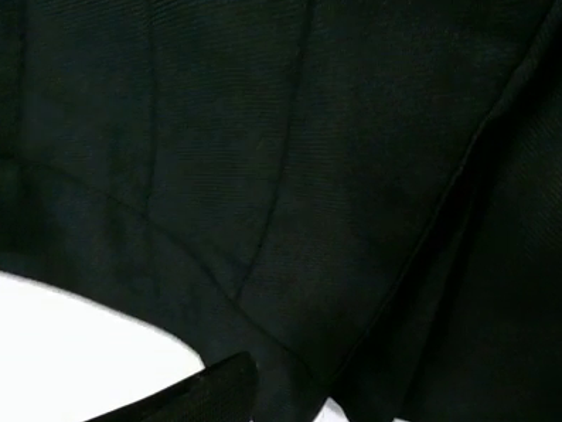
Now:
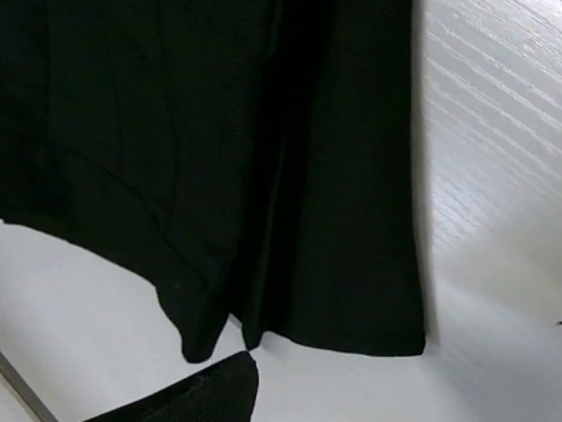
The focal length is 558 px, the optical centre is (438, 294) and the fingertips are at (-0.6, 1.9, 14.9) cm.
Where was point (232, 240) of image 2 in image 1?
[365, 321]
